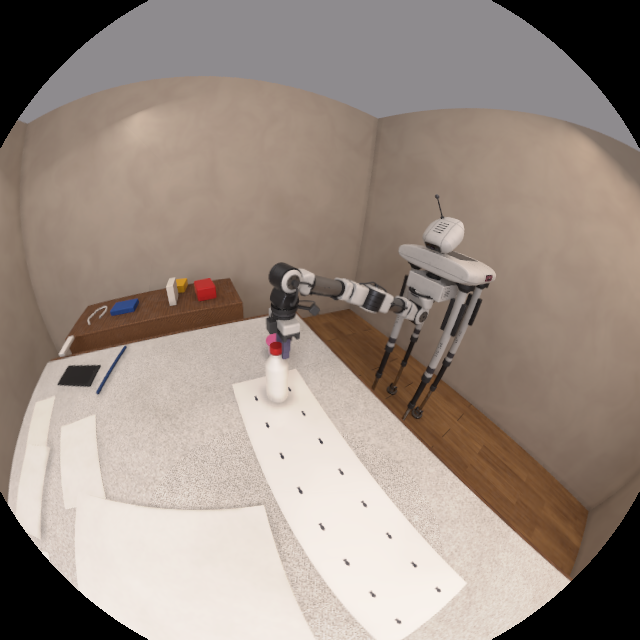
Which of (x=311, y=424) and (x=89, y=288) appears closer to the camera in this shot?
(x=311, y=424)

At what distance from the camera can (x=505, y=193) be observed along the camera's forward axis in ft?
3.381

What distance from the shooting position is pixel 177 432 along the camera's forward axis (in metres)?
0.512

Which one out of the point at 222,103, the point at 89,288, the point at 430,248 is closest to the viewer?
the point at 430,248

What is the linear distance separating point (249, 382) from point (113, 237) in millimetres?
1782

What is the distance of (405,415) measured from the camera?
1.269 m

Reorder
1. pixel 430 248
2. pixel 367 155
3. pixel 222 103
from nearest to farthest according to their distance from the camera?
1. pixel 430 248
2. pixel 222 103
3. pixel 367 155

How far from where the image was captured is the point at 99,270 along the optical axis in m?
1.180

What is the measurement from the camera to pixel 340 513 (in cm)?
38.8

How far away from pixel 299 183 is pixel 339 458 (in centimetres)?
216.4

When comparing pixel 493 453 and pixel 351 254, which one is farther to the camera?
pixel 351 254

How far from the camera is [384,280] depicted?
7.825 ft

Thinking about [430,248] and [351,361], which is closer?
[430,248]

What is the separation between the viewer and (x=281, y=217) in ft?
6.328

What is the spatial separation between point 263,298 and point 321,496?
2054 mm

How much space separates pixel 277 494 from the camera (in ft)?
1.377

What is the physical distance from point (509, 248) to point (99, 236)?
10.764ft

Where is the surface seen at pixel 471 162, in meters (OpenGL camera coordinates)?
(1.256, 1.305, -1.165)

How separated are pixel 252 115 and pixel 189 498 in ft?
7.931

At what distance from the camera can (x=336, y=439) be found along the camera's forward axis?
589 mm

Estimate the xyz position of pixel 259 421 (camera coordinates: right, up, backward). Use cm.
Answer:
(-18.8, -31.6, -61.3)

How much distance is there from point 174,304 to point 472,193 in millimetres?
2386

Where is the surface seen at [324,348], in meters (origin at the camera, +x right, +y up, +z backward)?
(0.020, -0.129, -0.985)
